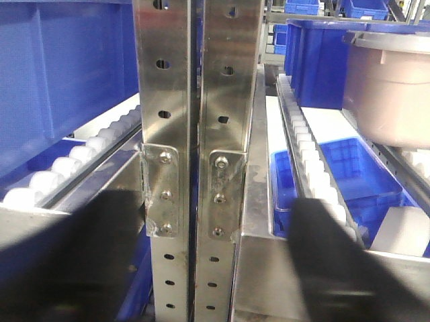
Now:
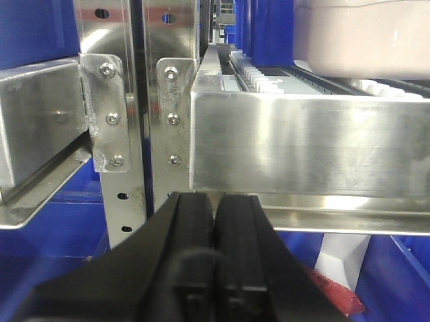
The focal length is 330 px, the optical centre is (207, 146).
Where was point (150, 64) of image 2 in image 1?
[204, 155]
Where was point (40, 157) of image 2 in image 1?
hidden
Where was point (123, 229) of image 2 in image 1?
[166, 282]
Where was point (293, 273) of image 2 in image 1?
on the gripper
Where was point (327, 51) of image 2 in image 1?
[379, 121]
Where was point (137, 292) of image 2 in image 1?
on the gripper
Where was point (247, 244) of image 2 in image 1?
on the gripper
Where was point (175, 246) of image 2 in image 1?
on the gripper
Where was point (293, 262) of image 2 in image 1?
on the gripper
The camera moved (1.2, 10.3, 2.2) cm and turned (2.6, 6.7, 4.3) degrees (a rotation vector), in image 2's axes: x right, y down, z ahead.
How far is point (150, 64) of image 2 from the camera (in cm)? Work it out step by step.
In image 1: (204, 155)
Lens distortion: small
With the camera's turn undone = (204, 155) rotated by (-2.6, -6.7, -4.3) degrees = (166, 172)
Disparity in y = 172 - 64 = 108 px
Pixels from centre = 172 - 146 = 26 px
Depth = (focal length * move down - pixels from centre * move ahead) / disparity = (330 * 10.3 - 26 * 2.2) / 108 = (3399 - 57.2) / 108 = 3341.8 / 108 = 30.9 cm
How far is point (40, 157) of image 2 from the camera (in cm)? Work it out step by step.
In image 1: hidden, so can't triangulate
Depth by eye ≈ 26.7 cm
